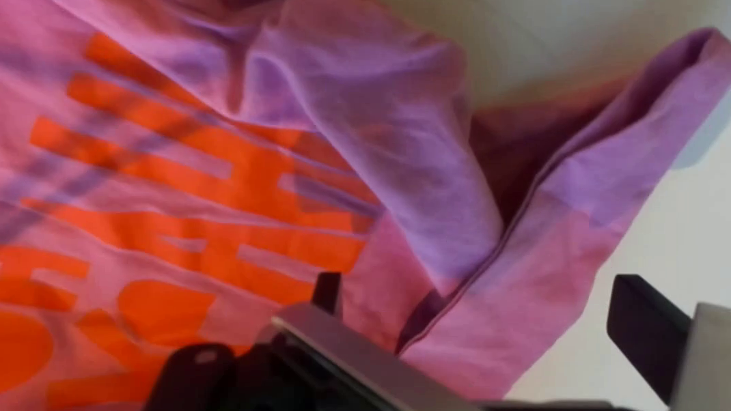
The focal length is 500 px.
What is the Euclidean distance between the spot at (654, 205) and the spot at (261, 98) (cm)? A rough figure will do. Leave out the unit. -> 19
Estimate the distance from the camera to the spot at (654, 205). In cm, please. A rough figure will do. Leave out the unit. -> 23
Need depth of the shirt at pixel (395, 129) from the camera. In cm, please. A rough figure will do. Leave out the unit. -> 16
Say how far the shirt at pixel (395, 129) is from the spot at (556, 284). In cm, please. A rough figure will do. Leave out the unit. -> 10
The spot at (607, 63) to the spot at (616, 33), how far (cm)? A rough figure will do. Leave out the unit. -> 1
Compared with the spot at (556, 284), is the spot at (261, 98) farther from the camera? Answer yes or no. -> no
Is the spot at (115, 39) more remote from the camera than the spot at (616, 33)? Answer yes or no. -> no
